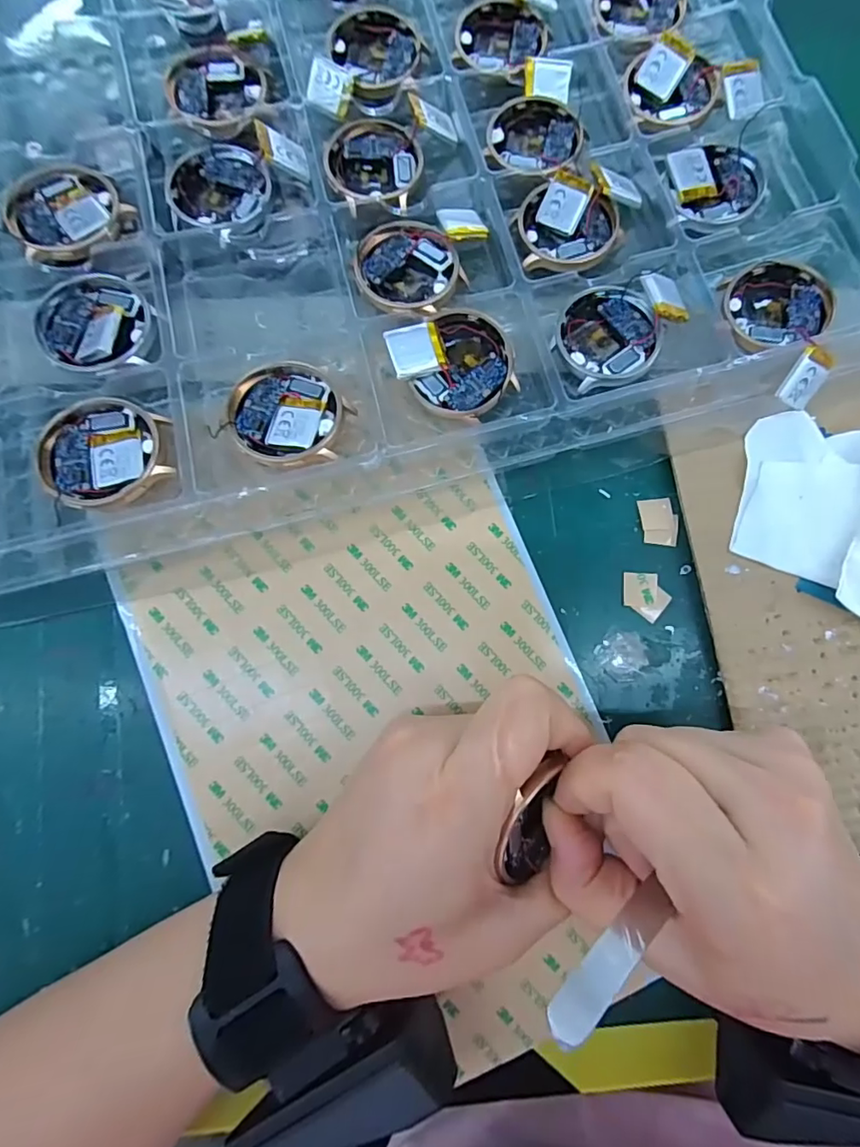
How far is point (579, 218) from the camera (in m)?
0.234
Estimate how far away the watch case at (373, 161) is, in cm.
25.0
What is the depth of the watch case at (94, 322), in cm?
22.0
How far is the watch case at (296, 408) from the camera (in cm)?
21.6
